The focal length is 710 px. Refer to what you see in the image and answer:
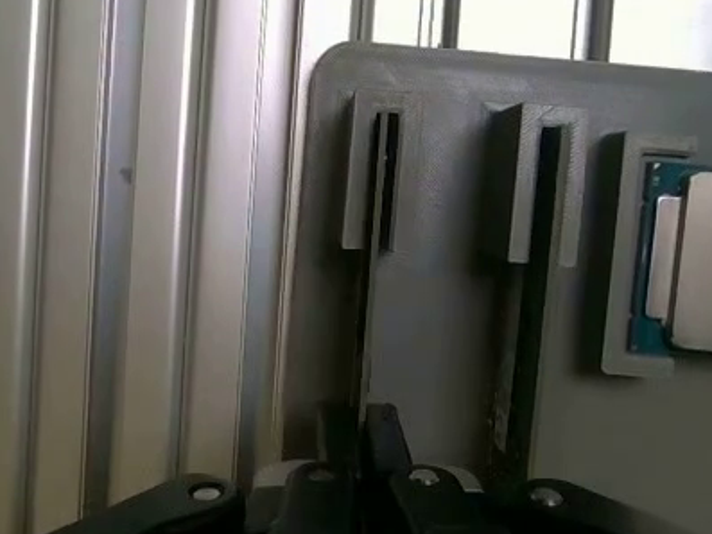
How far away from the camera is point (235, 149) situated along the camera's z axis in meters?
0.179

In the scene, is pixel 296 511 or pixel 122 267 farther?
pixel 122 267

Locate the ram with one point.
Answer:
(363, 328)

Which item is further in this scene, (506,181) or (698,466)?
(698,466)

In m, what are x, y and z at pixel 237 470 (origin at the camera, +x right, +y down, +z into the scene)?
(-0.031, 0.053, 0.187)

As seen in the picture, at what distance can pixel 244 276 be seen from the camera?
18.2 centimetres

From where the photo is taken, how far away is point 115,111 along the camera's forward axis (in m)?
0.177

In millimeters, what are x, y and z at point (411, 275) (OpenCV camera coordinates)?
(14, 2, 180)

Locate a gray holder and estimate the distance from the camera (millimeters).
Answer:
(442, 328), 182 millimeters

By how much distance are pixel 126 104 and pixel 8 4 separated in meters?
0.039

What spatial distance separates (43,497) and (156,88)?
0.111 m

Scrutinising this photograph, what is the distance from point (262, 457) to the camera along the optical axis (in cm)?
18.7

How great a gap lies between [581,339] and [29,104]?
0.153 metres

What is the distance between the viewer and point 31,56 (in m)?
0.172

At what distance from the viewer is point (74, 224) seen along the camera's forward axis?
6.97 inches

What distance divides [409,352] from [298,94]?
7.2cm

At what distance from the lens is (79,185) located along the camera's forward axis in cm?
17.6

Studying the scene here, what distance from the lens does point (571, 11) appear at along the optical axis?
0.184m

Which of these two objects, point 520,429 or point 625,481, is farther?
point 625,481
